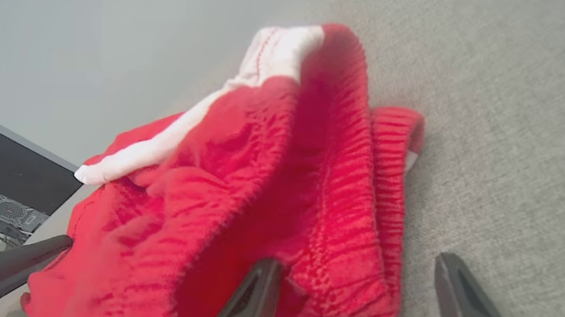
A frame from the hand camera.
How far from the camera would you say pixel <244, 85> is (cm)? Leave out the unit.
12.4
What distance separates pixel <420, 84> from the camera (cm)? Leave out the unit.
14.9
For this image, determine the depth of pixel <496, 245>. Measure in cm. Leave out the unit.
9.1
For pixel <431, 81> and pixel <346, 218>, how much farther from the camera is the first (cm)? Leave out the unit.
4.2
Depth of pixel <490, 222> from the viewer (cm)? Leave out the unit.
9.6
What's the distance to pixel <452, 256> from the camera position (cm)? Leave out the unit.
9.2
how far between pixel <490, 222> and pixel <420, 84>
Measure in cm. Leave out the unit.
7.0
